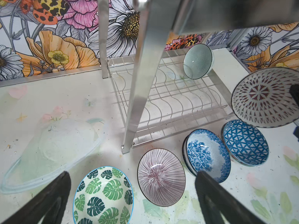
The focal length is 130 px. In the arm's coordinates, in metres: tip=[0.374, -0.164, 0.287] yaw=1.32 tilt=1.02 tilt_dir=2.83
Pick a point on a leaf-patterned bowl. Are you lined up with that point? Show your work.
Leaf-patterned bowl: pixel (102, 196)
Where the gripper would land if it went straight down: (121, 188)
Error right in the picture: about -0.044 m
Error up in the picture: about -0.014 m
Picture right, in the arm's axes = (cos(yaw), sin(yaw)) = (cos(1.32), sin(1.32)) = (0.248, 0.969)
Picture up, in the arm's axes = (-sin(yaw), cos(yaw)) = (-0.969, 0.248)
Move = error right * picture right + error up * picture up = -0.044 * (0.248, 0.969) + (-0.014) * (-0.969, 0.248) = (0.003, -0.046) m
Target = tip + move = (0.374, -0.164) + (0.003, -0.046) = (0.377, -0.210) m
Length of the move = sqrt(0.003^2 + (-0.046)^2) = 0.046 m
Lined up (within 0.02 m)? 0.046 >= 0.02, so no
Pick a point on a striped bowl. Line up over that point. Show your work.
Striped bowl: pixel (162, 177)
Where the gripper would land if it went straight down: (121, 188)
Error right in the picture: about 0.103 m
Error up in the picture: about 0.022 m
Picture right, in the arm's axes = (cos(yaw), sin(yaw)) = (cos(1.32), sin(1.32)) = (0.248, 0.969)
Picture up, in the arm's axes = (-sin(yaw), cos(yaw)) = (-0.969, 0.248)
Move = error right * picture right + error up * picture up = 0.103 * (0.248, 0.969) + 0.022 * (-0.969, 0.248) = (0.004, 0.105) m
Target = tip + move = (0.374, -0.164) + (0.004, 0.105) = (0.378, -0.059) m
Length of the move = sqrt(0.004^2 + 0.105^2) = 0.105 m
Lined up before the move (within 0.02 m)? 0.105 >= 0.02, so no
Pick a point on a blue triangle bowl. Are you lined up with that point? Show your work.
Blue triangle bowl: pixel (245, 142)
Where the gripper would land if it went straight down: (121, 188)
Error right in the picture: about 0.366 m
Error up in the picture: about 0.108 m
Picture right, in the arm's axes = (cos(yaw), sin(yaw)) = (cos(1.32), sin(1.32)) = (0.248, 0.969)
Picture up, in the arm's axes = (-sin(yaw), cos(yaw)) = (-0.969, 0.248)
Move = error right * picture right + error up * picture up = 0.366 * (0.248, 0.969) + 0.108 * (-0.969, 0.248) = (-0.014, 0.381) m
Target = tip + move = (0.374, -0.164) + (-0.014, 0.381) = (0.360, 0.217) m
Length of the move = sqrt((-0.014)^2 + 0.381^2) = 0.381 m
Lined up (within 0.02 m)? 0.381 >= 0.02, so no
